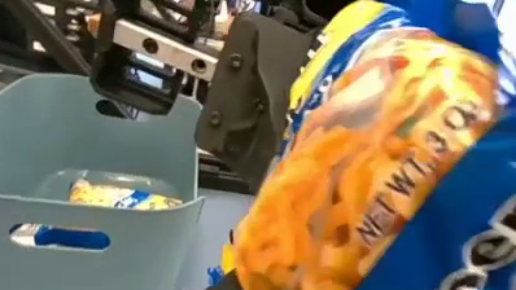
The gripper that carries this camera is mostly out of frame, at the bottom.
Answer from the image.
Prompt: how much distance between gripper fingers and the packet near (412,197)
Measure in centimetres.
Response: Approximately 4.9 cm.

